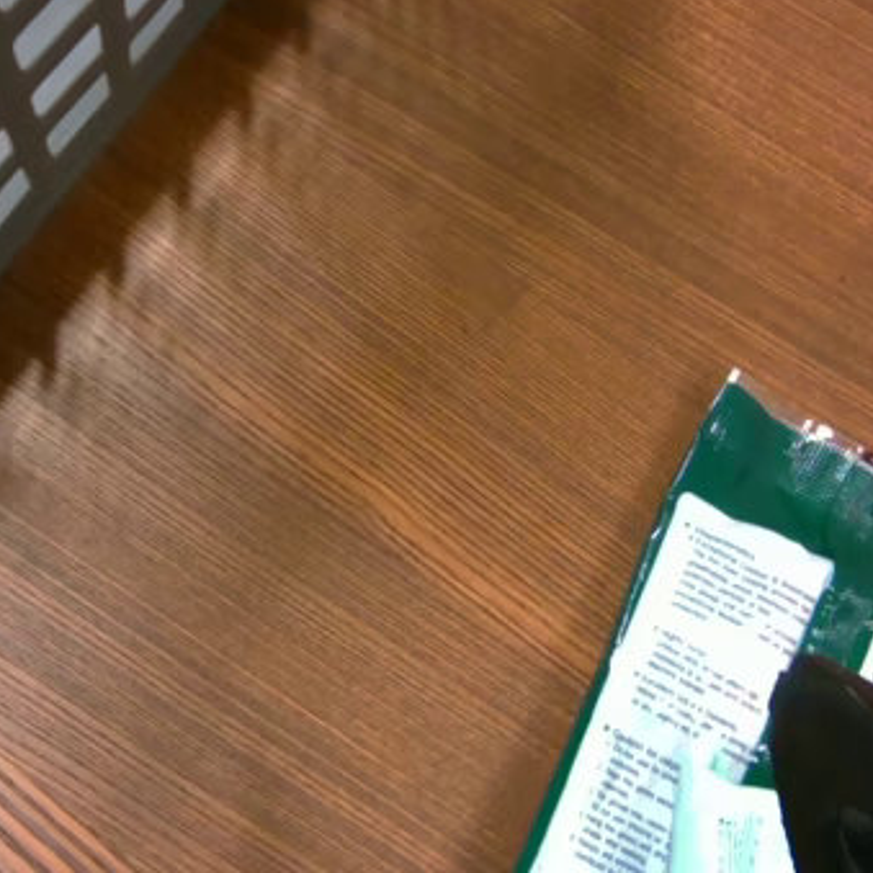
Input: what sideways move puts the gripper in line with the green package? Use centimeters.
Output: right by 15.0cm
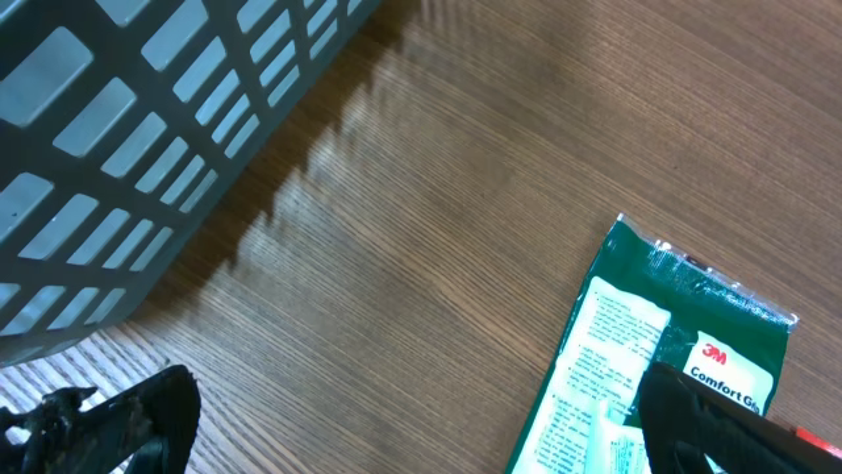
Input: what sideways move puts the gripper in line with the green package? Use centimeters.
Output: right by 15.0cm
